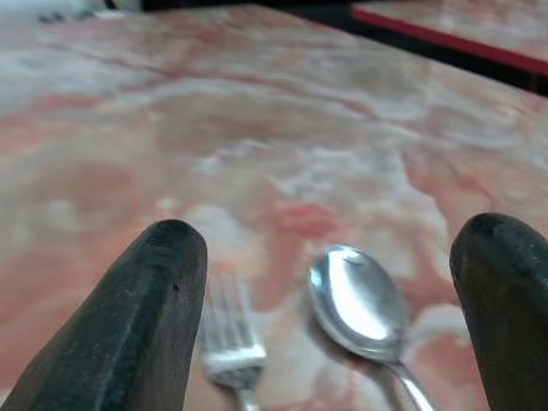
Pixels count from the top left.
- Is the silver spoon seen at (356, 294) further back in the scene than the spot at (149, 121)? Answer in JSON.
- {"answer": false}
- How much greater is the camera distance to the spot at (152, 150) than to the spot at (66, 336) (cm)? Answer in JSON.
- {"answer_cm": 32.1}
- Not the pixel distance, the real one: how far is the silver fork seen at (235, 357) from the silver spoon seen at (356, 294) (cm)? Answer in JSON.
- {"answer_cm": 5.8}
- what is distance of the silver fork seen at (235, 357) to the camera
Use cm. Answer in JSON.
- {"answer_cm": 20.7}
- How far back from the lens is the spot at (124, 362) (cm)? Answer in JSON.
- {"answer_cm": 6.1}
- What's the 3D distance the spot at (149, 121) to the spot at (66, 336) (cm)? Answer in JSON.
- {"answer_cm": 38.9}
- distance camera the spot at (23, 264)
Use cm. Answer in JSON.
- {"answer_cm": 26.6}
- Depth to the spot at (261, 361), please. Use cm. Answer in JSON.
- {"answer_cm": 20.6}
